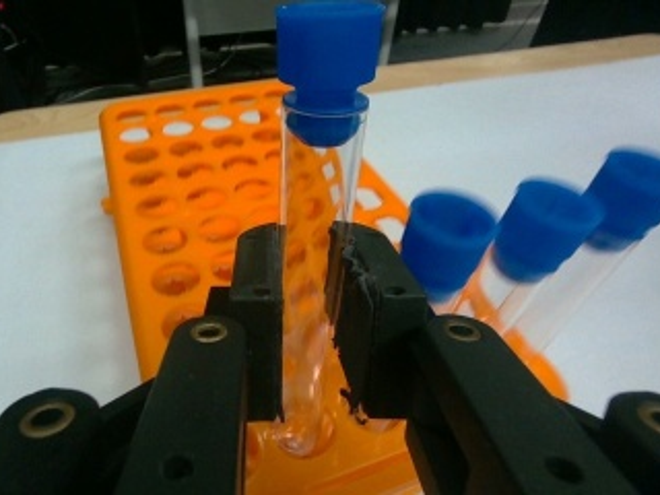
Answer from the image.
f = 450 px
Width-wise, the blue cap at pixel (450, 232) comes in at 15 mm.
